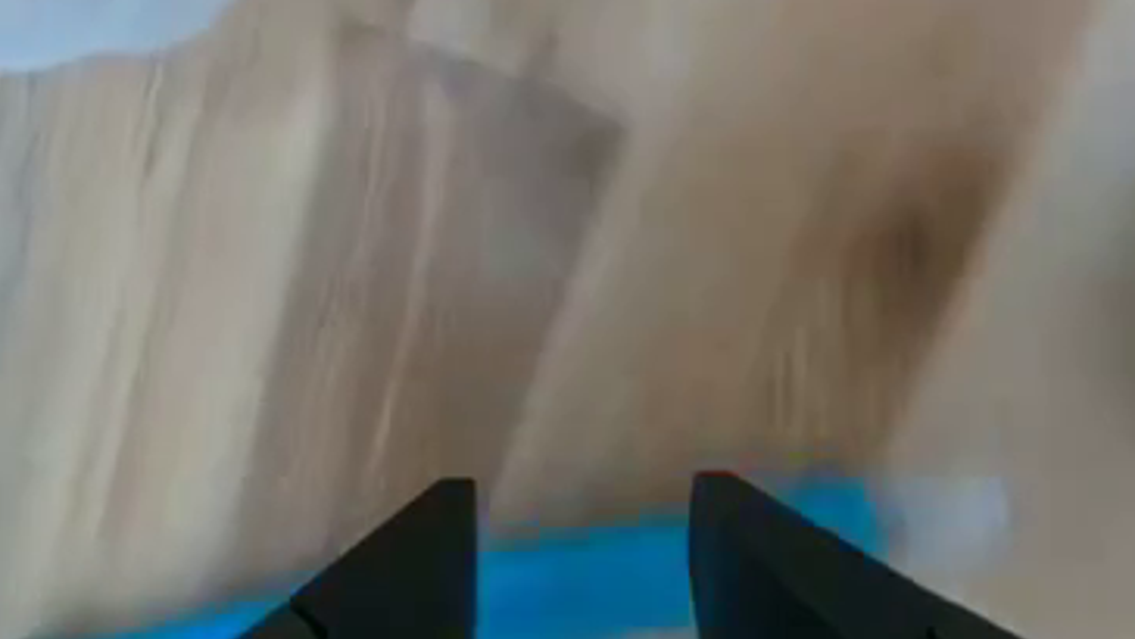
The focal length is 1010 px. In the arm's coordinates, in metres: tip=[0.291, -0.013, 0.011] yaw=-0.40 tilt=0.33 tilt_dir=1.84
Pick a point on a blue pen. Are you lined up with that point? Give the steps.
Blue pen: pixel (584, 587)
Where the gripper would land: (613, 478)
Gap right in the image ≈ -0.005 m
Gap up in the image ≈ -0.015 m
Image right, in the arm's axes = (cos(yaw), sin(yaw)) = (cos(-0.40), sin(-0.40)) = (0.921, -0.389)
Image up, in the arm's axes = (-sin(yaw), cos(yaw)) = (0.389, 0.921)
Move = gap right · image right + gap up · image up = -0.005 · (0.921, -0.389) + (-0.015) · (0.389, 0.921) = (-0.010, -0.012) m
Goal = tip + move = (0.291, -0.013) + (-0.010, -0.012) = (0.281, -0.025) m
Distance to move = √((-0.010)² + (-0.012)²) = 0.016 m
Lined up (within 0.02 m)? 0.016 < 0.02, so yes
